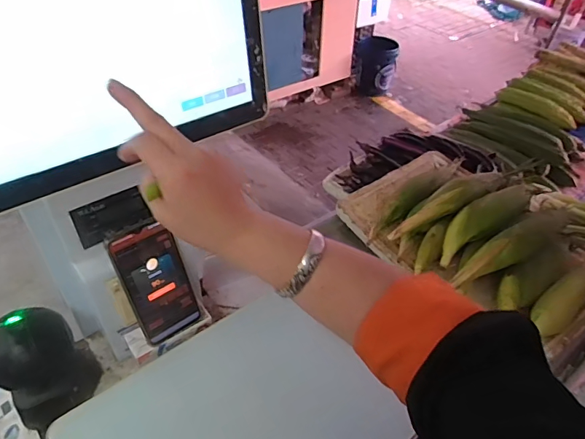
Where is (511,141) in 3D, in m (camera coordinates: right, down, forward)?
(0.748, -0.265, 1.501)

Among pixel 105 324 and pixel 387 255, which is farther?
pixel 387 255

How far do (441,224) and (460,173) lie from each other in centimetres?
22.6

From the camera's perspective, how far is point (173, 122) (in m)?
0.453

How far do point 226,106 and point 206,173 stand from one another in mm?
167

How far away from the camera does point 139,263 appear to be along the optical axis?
514 mm

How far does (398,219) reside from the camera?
997 millimetres

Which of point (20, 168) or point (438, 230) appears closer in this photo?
point (20, 168)

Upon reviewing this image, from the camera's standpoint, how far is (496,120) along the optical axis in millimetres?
1579

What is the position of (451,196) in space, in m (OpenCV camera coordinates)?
(0.317, -0.045, 0.876)

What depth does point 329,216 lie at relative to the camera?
3.381ft

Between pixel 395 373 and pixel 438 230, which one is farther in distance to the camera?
pixel 438 230

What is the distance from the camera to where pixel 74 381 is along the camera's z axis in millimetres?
543

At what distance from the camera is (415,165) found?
1.146 m

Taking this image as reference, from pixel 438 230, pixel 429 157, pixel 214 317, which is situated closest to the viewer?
pixel 214 317

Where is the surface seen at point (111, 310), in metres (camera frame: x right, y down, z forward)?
(-0.226, 0.113, 0.547)

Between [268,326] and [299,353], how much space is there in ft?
0.187

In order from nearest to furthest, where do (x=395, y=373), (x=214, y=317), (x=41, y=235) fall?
(x=395, y=373) → (x=41, y=235) → (x=214, y=317)

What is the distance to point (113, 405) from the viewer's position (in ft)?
1.670

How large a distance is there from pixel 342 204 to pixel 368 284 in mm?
677

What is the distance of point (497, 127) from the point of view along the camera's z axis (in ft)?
5.146

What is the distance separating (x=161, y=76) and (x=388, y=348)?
32.4 cm

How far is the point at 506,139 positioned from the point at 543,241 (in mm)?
773
